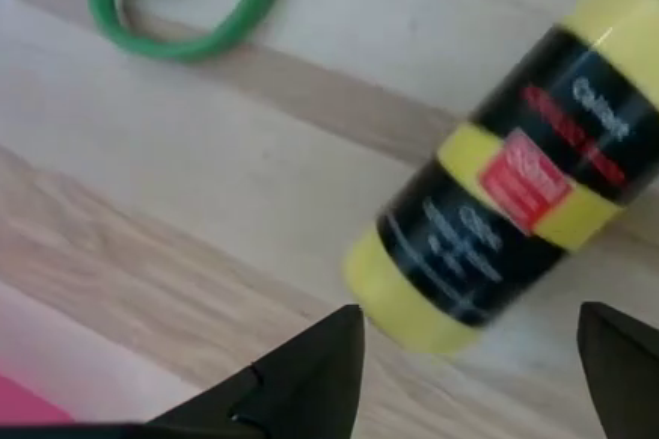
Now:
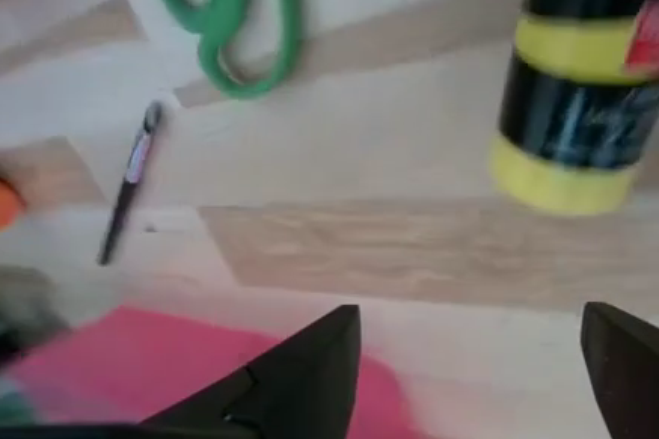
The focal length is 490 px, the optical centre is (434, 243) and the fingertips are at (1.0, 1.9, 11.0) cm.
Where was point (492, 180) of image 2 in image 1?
[343, 278]
